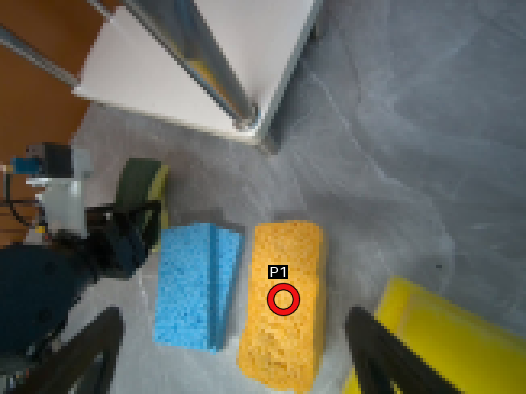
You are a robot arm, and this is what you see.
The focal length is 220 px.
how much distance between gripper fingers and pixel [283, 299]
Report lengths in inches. 3.2 inches
